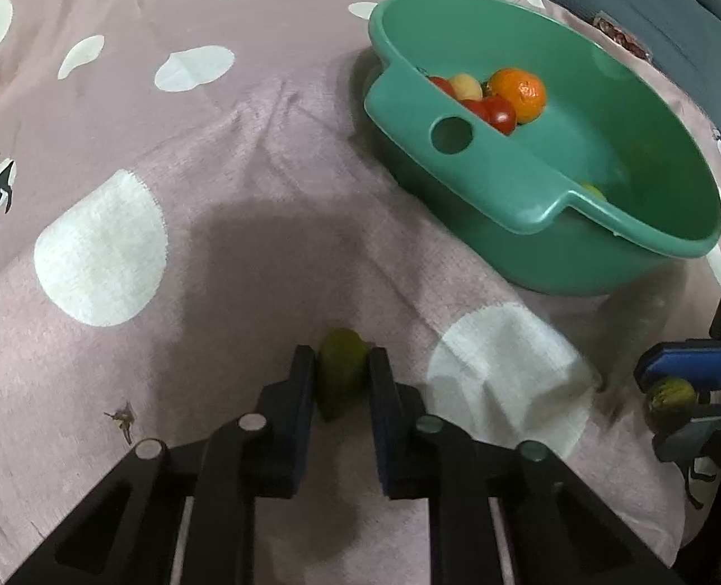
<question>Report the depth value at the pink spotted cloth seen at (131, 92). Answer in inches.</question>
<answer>about 7.2 inches</answer>
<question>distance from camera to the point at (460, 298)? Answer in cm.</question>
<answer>about 11.8 centimetres</answer>
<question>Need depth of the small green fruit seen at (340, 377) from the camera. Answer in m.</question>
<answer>about 0.112 metres</answer>
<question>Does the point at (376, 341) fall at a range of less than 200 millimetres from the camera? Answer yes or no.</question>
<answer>yes</answer>
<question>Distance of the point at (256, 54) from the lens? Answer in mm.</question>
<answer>about 211 millimetres</answer>
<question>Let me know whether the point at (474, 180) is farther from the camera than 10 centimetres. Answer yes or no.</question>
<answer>no</answer>
